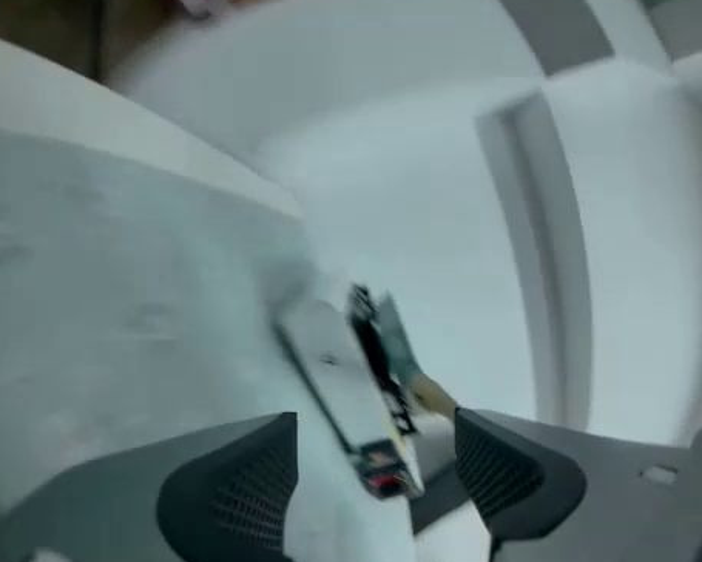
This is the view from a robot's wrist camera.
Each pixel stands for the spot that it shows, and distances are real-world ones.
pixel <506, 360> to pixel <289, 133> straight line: 89.6cm
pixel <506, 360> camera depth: 65.2cm
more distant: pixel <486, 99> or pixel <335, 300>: Pixel <486, 99>
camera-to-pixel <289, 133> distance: 45.3cm
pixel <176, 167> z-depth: 17.0cm
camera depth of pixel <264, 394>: 20.6cm
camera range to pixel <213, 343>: 16.8cm
